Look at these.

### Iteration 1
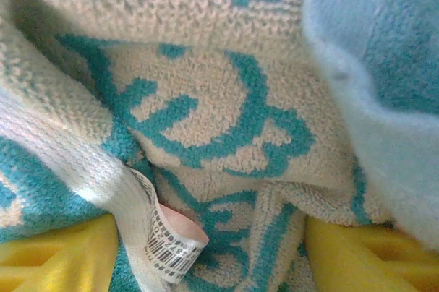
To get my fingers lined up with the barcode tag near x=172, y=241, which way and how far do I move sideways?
0.012 metres left

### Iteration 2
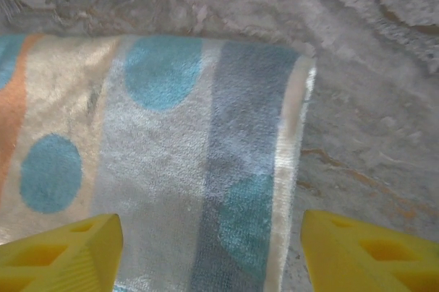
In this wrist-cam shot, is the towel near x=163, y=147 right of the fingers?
no

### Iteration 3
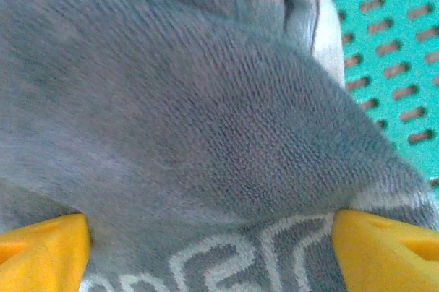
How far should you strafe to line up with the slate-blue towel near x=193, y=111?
0.005 metres left
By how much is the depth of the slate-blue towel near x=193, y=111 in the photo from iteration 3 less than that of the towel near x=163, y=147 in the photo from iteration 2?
0.065 metres
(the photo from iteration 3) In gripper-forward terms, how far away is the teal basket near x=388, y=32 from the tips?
0.044 metres
